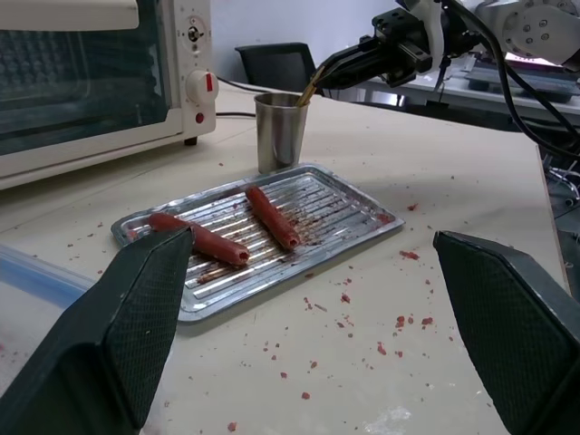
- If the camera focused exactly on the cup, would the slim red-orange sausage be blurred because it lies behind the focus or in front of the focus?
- In front of the focus.
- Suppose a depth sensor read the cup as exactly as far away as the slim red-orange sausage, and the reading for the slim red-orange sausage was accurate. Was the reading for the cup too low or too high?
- Too low.
